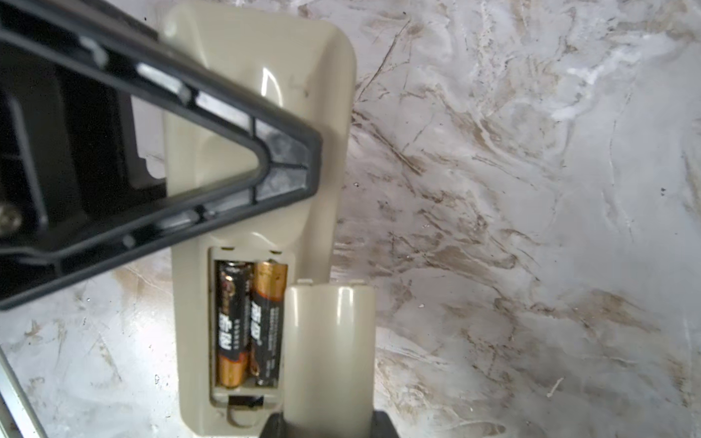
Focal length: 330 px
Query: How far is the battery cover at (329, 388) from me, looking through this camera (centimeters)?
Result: Approximately 8 centimeters.
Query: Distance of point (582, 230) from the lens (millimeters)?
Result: Somewhere near 284 millimeters.
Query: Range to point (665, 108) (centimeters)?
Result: The depth is 32 centimeters.
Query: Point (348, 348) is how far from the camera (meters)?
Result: 0.08 meters, roughly.
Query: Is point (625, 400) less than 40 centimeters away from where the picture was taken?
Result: Yes
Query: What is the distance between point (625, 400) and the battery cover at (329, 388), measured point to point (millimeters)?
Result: I'd say 281 millimeters.
